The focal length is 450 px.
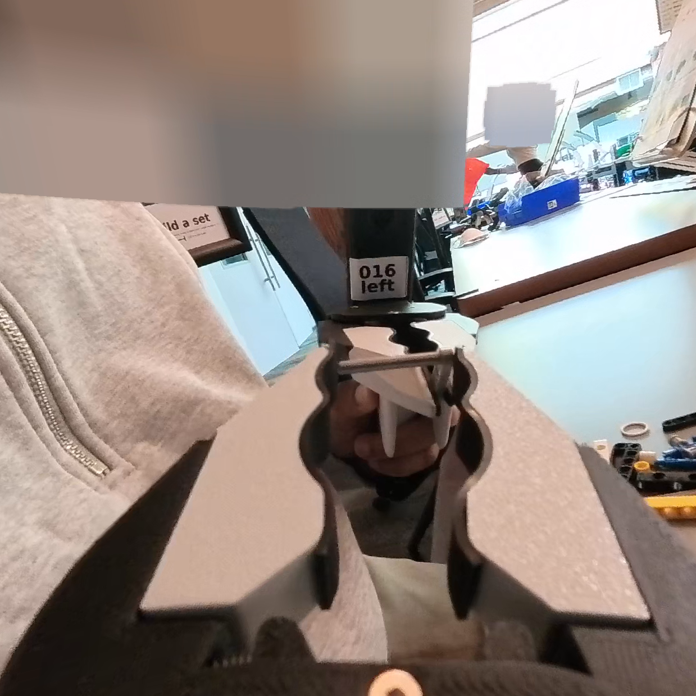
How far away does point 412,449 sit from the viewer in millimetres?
263

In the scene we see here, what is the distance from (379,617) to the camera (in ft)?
0.604

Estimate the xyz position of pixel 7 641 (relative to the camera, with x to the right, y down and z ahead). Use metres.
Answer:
(-0.084, 0.075, 0.118)

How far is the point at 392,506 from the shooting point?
1.357 meters

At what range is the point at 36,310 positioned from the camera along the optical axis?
194mm

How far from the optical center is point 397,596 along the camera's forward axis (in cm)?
27.3

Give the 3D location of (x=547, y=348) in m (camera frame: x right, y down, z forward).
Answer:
(0.222, 0.005, 0.472)

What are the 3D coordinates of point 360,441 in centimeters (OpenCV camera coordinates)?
(1.1, 6.0, 27.3)

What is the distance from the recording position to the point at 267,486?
0.082 metres

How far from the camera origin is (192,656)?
5.7 cm

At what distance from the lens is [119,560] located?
0.071 m

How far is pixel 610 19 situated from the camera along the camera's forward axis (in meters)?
4.978

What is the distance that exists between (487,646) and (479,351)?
0.520 m

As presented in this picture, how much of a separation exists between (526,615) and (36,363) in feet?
0.620
